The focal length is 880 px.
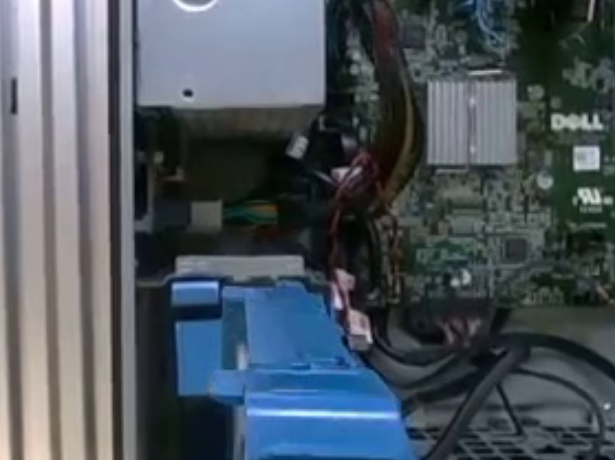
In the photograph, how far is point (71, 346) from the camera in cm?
44.9

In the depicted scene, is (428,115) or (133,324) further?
(428,115)

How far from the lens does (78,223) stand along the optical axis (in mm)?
449

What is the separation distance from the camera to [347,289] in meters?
0.39

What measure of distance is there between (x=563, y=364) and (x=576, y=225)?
72mm

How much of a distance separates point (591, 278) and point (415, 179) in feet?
0.33

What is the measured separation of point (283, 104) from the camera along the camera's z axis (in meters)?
0.29

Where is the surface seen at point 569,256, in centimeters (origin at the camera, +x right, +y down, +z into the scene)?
(13.0, 1.3, 44.9)

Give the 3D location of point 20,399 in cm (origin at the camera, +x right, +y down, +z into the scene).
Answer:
(-15.1, 9.0, 44.7)

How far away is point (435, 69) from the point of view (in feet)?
1.44

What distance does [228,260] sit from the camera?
0.987 feet

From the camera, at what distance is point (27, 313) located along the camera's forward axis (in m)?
0.45

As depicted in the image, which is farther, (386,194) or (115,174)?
(386,194)

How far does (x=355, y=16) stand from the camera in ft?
1.28

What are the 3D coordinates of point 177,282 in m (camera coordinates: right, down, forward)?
(-0.044, 0.018, 0.295)

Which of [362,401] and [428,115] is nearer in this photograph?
[362,401]

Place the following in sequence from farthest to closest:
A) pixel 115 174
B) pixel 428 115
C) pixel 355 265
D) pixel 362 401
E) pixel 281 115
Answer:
pixel 428 115
pixel 355 265
pixel 281 115
pixel 115 174
pixel 362 401

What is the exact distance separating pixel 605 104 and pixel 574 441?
0.17 metres

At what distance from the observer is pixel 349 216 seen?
0.39m

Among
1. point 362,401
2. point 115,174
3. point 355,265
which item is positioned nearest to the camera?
point 362,401

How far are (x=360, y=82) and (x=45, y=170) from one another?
6.63 inches

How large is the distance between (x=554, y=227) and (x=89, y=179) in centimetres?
23.8

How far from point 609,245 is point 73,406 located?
0.937 ft
